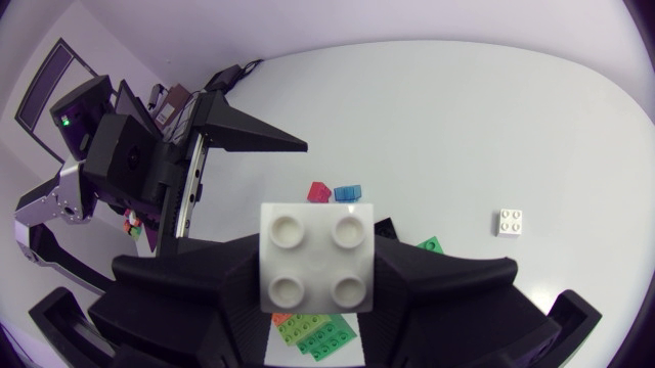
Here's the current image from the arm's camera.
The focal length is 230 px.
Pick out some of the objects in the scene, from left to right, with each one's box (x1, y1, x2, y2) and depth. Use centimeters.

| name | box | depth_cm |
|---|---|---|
| cardboard box | [152, 84, 190, 131] | 189.6 |
| red toy brick | [271, 313, 293, 327] | 24.6 |
| lime green toy brick | [277, 314, 331, 346] | 23.1 |
| lime green toy brick | [298, 315, 356, 361] | 23.0 |
| green toy brick | [298, 315, 346, 354] | 23.1 |
| red toy brick | [307, 182, 332, 202] | 36.1 |
| green toy brick | [310, 321, 356, 362] | 23.3 |
| blue translucent toy brick | [334, 185, 361, 202] | 33.3 |
| lime green toy brick | [418, 236, 443, 254] | 17.2 |

